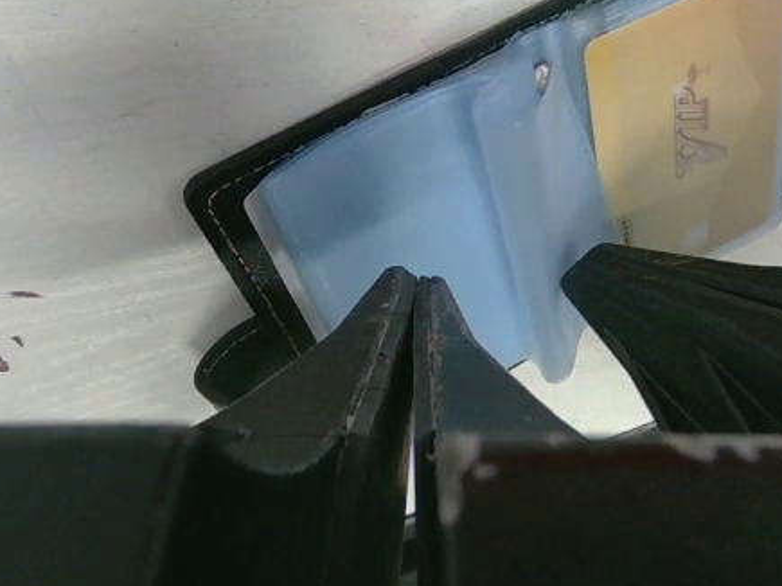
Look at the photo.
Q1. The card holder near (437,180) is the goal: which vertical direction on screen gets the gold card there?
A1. down

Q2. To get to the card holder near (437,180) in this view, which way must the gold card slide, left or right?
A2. left

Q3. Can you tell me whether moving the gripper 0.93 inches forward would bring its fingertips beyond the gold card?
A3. no

